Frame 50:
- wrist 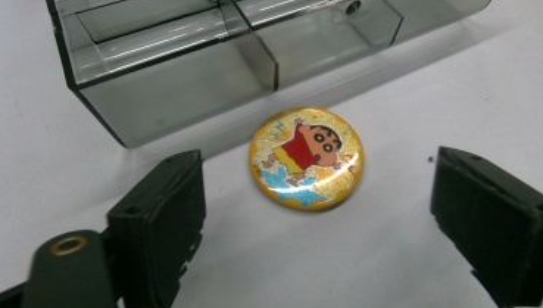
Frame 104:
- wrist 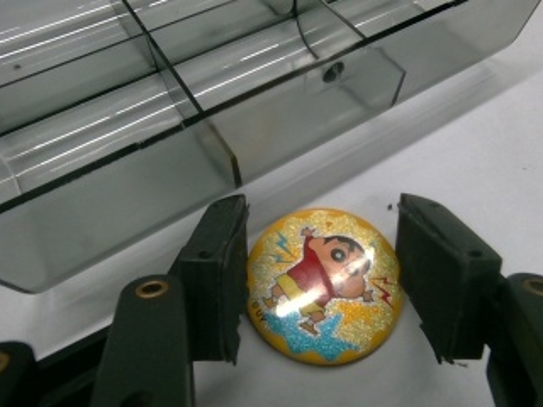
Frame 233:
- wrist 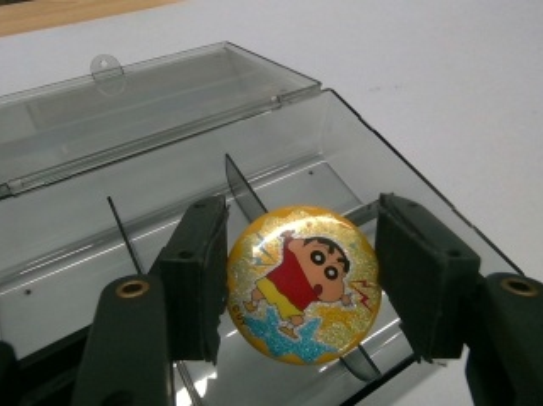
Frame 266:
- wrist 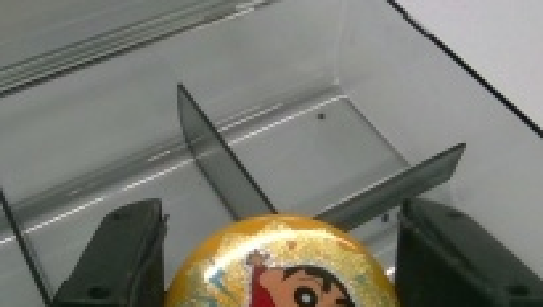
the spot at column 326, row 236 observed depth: 10 centimeters
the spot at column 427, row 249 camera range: 9 centimeters
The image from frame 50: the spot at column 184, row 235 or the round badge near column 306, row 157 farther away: the round badge near column 306, row 157
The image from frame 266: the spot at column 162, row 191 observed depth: 18 centimeters
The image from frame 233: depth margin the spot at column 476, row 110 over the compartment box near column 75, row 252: 9 centimeters
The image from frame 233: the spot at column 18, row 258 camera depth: 16 centimeters
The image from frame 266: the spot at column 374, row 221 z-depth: 17 centimeters
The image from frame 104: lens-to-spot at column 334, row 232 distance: 9 centimeters
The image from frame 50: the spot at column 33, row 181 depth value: 12 centimeters
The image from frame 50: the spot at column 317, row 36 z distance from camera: 11 centimeters
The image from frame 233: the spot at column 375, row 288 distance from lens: 9 centimeters
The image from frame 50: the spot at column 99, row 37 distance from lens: 14 centimeters
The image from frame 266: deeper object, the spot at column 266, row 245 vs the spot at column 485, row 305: the spot at column 266, row 245
